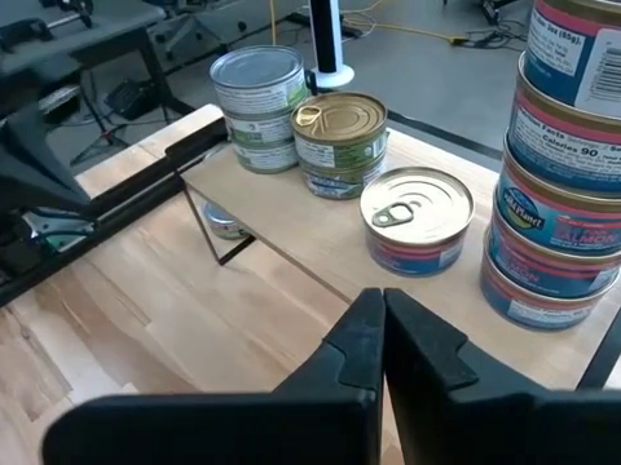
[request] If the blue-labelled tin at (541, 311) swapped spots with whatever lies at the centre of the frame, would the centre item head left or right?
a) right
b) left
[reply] a
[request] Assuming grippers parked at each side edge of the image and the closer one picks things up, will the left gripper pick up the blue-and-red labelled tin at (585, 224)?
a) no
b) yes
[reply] a
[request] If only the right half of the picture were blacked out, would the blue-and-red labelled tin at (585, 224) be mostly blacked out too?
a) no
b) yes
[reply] b
